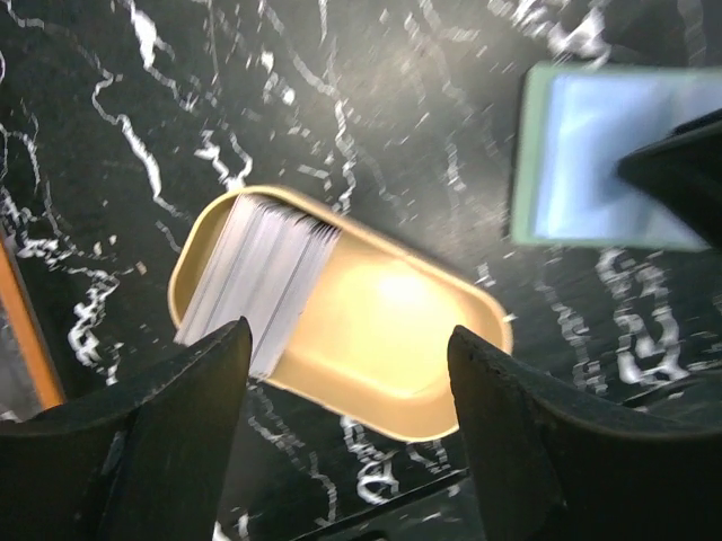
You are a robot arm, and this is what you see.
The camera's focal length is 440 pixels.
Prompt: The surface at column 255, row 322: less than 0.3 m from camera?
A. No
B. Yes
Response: B

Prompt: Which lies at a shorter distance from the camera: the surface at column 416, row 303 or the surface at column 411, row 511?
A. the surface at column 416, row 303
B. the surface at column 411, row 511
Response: A

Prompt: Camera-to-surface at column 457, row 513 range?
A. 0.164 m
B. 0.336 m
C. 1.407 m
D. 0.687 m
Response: B

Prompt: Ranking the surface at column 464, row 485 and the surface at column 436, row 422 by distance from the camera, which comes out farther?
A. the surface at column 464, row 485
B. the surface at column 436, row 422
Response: A

